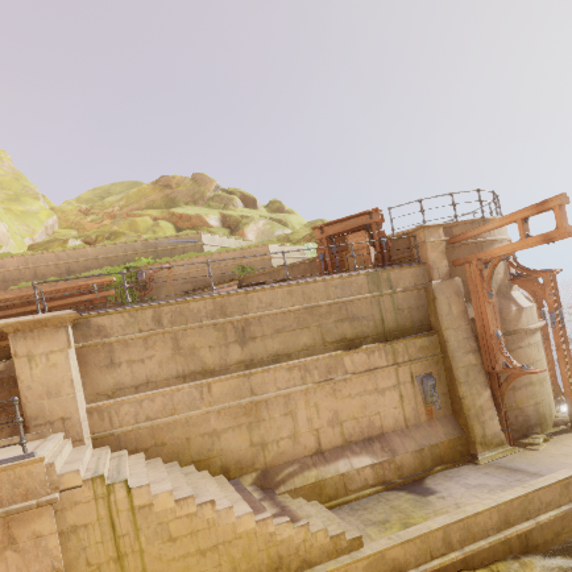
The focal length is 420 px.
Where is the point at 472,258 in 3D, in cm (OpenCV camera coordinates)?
(550, -70, 1313)

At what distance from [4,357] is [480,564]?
1530 cm

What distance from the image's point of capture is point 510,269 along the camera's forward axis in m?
14.7

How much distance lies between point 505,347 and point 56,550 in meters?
12.9

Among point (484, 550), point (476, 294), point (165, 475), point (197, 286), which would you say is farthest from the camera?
point (197, 286)

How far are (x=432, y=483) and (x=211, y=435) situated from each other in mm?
5976

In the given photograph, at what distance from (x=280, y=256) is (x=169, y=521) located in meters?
12.9

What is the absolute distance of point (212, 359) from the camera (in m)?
10.5

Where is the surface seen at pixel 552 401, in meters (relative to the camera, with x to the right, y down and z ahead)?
(8.81, 3.92, 14.27)

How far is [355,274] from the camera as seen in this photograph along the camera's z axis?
488 inches

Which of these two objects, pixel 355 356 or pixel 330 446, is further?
pixel 355 356

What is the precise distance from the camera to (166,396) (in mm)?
9762

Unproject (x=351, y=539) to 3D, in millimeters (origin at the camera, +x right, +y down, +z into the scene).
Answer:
(1308, 5144, 8089)

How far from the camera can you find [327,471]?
1058 cm

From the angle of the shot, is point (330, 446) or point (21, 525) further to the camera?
point (330, 446)

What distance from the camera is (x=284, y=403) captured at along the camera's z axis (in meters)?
10.8

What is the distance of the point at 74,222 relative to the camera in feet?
96.6

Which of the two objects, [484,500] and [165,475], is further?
[484,500]

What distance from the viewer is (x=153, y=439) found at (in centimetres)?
947

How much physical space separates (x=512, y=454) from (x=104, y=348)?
11.5m

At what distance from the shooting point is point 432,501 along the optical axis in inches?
387

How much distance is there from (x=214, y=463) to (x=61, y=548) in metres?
4.10

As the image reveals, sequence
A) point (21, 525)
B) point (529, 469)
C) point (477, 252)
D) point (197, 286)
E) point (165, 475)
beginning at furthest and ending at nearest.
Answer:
point (197, 286) > point (477, 252) > point (529, 469) > point (165, 475) > point (21, 525)
